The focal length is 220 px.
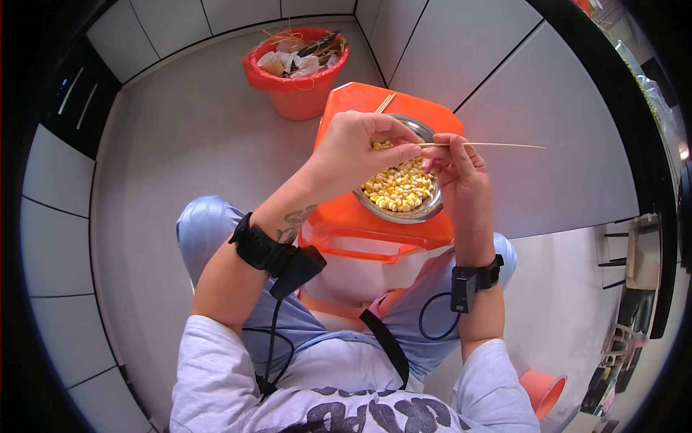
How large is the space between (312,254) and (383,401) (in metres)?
0.23

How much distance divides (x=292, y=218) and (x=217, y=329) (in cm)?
15.5

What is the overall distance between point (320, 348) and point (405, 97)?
1.688 feet

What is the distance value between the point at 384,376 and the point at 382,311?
0.32m

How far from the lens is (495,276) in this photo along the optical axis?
10.70 inches

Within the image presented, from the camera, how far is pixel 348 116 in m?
0.19

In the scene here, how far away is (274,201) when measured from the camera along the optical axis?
20.0 cm

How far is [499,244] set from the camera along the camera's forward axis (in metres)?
0.34

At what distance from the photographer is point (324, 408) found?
189mm

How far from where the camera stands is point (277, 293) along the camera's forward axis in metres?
0.23

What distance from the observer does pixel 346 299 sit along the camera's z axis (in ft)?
2.50

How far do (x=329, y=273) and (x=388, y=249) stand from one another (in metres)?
0.25

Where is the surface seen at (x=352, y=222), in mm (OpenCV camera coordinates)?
(-9, 6, 343)

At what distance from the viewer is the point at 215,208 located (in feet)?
0.80

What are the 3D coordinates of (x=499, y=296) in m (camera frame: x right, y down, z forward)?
(0.217, 0.120, 0.275)

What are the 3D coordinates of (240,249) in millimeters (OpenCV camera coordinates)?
(-115, 31, 194)

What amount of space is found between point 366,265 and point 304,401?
0.63m

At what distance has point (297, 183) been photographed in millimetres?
199
